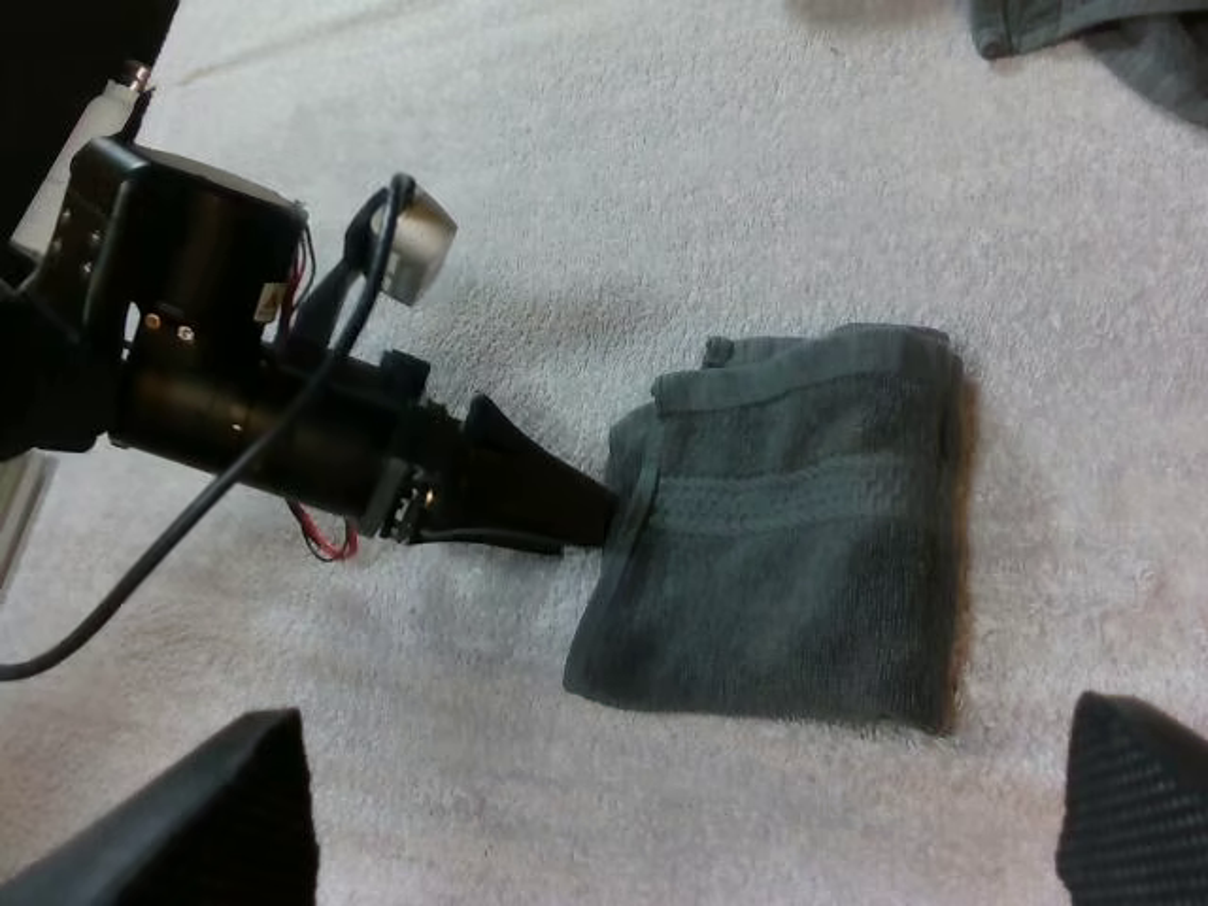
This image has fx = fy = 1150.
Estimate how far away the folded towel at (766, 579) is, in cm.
46.9
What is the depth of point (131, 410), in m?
0.398
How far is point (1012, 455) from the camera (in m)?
0.420
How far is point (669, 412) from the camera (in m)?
0.492
